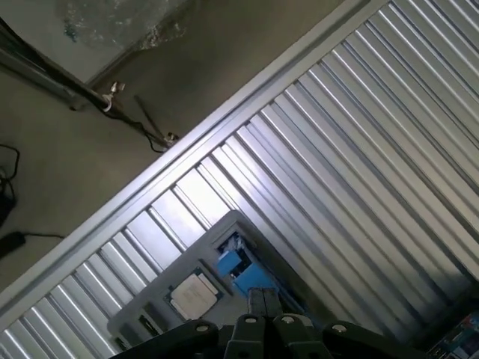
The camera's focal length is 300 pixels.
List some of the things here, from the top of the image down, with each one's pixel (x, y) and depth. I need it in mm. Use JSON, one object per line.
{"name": "clear plastic bag", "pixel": [121, 24], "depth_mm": 1064}
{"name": "black cable", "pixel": [78, 89], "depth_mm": 364}
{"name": "blue plastic part", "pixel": [229, 260], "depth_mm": 195}
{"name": "blue plastic part", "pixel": [254, 276], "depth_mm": 195}

